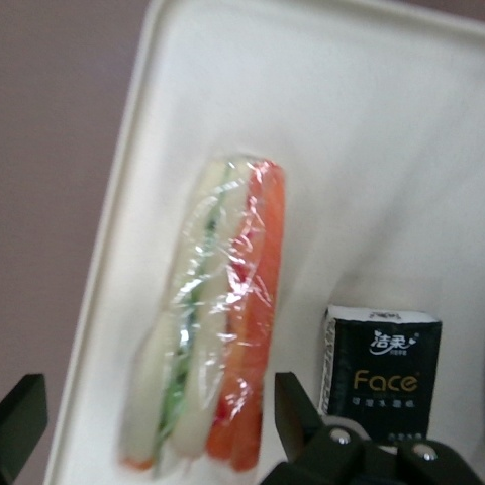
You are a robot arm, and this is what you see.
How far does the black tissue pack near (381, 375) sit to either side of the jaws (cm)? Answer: Right 10.8 centimetres
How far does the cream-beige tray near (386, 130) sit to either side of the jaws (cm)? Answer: Right 11.1 centimetres
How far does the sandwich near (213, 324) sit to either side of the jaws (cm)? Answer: Right 2.2 centimetres
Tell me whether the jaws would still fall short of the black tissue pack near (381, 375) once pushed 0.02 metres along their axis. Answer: Yep
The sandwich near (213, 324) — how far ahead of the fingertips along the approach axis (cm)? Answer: 3.4 centimetres
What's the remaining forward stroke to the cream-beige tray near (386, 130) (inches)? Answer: 2.3 inches
